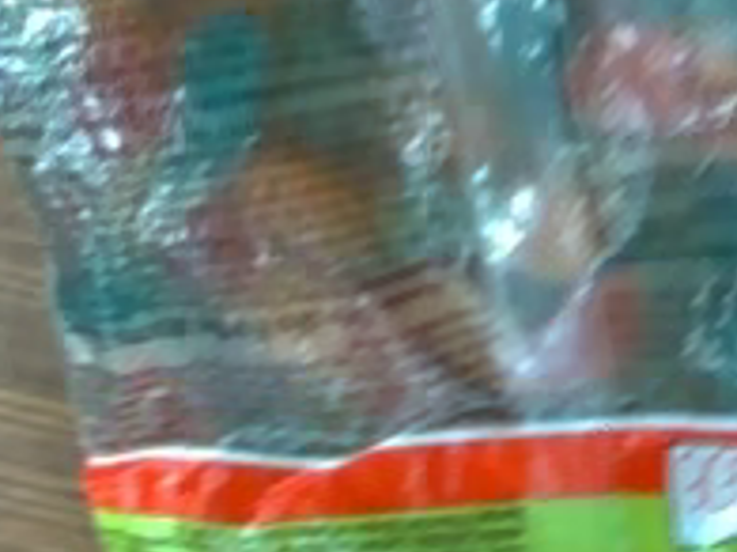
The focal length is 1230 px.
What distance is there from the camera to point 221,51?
5.65 inches

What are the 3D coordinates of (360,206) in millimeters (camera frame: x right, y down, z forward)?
(-1, -8, 149)

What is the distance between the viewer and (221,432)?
0.153 meters

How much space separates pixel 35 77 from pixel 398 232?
4.7 cm

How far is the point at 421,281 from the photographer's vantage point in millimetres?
151

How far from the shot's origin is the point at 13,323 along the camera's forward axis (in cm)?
17.7

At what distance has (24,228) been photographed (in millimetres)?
172

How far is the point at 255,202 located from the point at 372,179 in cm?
1.4

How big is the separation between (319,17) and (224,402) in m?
0.048

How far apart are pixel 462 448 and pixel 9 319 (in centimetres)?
7.0

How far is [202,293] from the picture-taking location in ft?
0.492

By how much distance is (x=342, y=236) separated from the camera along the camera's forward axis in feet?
0.492

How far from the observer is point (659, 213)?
0.147 meters

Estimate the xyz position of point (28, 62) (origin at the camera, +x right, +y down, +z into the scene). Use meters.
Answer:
(-0.040, -0.025, 0.142)

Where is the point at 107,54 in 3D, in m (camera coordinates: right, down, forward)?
(-0.030, -0.025, 0.140)

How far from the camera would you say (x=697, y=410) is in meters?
0.153

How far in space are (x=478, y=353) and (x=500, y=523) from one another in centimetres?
2.3
